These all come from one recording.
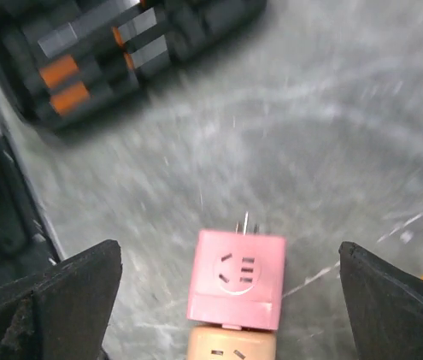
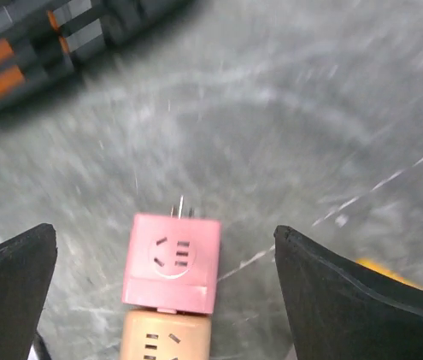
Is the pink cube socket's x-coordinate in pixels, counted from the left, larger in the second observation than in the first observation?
no

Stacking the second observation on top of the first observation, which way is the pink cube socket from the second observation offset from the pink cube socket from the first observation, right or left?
left

